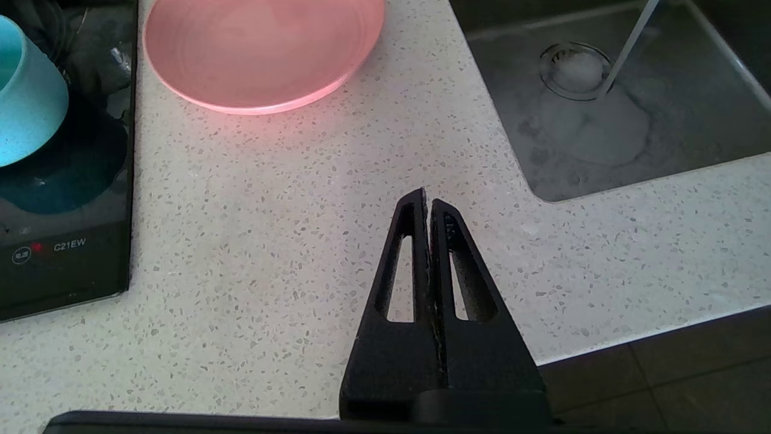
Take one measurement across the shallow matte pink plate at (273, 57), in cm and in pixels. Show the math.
Physical size ~ 17.4 cm
Opposite edges: (148, 57), (366, 57)
Size in pixels = 366 - 148 = 218 px
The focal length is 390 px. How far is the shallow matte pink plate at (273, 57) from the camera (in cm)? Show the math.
Depth = focal length * physical size / size in pixels = 390 * 17.4 / 218 = 31.1 cm
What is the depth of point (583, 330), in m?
0.246
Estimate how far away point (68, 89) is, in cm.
33.6
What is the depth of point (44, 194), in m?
0.296
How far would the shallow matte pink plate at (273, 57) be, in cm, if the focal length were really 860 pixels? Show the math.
Depth = focal length * physical size / size in pixels = 860 * 17.4 / 218 = 68.6 cm
